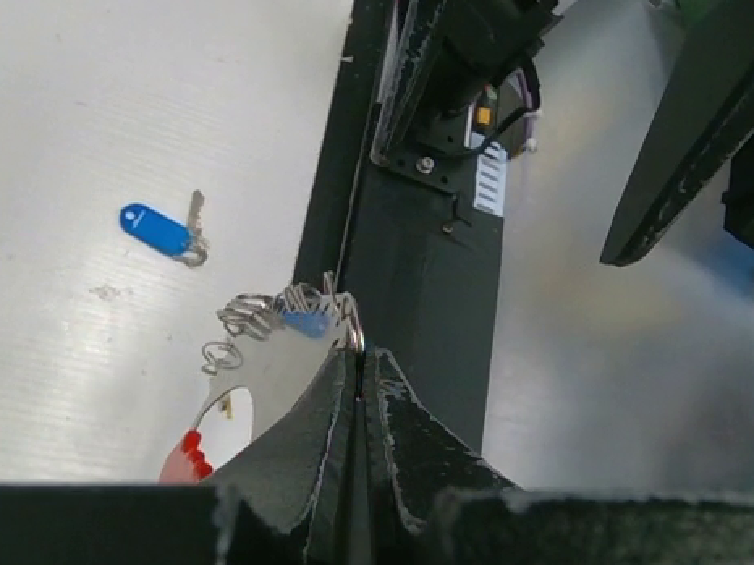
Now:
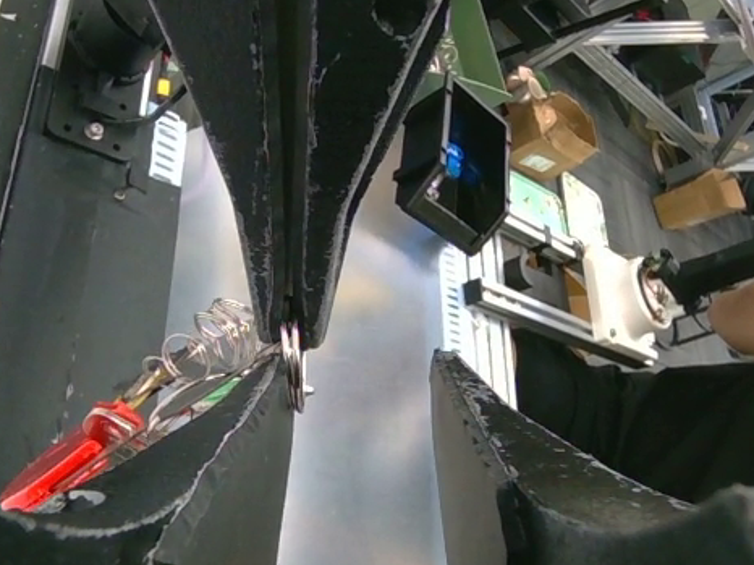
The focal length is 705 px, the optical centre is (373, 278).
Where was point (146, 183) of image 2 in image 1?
[471, 215]
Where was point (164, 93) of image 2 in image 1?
[484, 121]
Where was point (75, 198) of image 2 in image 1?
[407, 231]
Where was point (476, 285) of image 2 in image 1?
out of view
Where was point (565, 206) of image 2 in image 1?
out of view
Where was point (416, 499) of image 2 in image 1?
out of view
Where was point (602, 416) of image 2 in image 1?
out of view
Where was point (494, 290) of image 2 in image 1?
out of view
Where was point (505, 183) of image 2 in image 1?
out of view
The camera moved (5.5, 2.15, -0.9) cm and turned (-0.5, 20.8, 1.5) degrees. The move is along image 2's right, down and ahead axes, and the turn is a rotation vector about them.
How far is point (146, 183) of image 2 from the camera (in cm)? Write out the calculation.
Match in image 1: (471, 215)
Lens distortion: small
Without the rotation = (471, 215) rotated by (0.5, -20.8, -1.5) degrees = (210, 208)
Parallax in x = 210 − 146 = 64 px
Pixels from centre = 210 − 373 = -163 px
Depth = (focal length × move right − pixels from centre × move ahead) ÷ parallax = (705 × 5.5 − (-163) × (-0.9)) ÷ 64 = (3877.5 − 146.7) ÷ 64 = 3730.8 ÷ 64 = 58.3 cm
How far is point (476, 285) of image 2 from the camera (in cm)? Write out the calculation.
Match in image 1: out of view, so can't triangulate
Depth ≈ 83.4 cm
